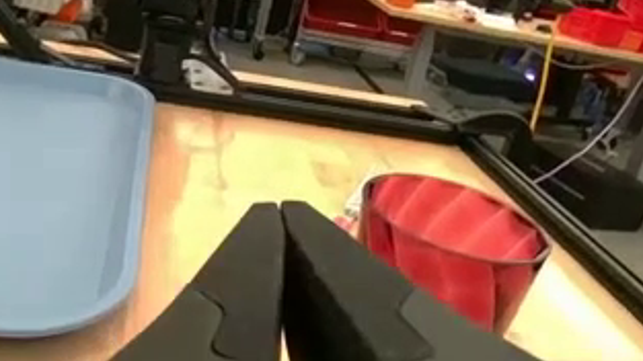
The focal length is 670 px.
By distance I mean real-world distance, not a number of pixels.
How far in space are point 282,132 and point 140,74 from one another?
6.86 inches

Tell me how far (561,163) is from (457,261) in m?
3.181

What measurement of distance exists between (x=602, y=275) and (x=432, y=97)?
9.666ft

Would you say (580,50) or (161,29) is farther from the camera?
(580,50)

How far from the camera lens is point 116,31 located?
389.5cm

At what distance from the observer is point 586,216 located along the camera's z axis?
10.189 feet

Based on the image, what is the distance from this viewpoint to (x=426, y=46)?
3075mm

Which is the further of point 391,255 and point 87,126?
point 87,126

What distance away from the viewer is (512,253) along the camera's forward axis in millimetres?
349

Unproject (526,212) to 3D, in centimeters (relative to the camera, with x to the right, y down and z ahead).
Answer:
(19.2, 2.8, 68.1)

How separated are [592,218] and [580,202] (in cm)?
8.3

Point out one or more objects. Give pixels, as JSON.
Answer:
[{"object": "cup", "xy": [450, 241]}]

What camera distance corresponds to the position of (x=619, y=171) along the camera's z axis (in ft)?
10.809

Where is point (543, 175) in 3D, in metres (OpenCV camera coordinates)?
(1.020, -0.036, 3.342)

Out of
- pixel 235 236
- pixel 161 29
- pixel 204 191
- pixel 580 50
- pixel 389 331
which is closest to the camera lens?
pixel 389 331

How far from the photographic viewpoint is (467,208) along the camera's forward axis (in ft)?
1.209

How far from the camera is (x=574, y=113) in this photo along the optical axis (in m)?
3.978

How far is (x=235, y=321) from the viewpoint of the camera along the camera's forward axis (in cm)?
6.7
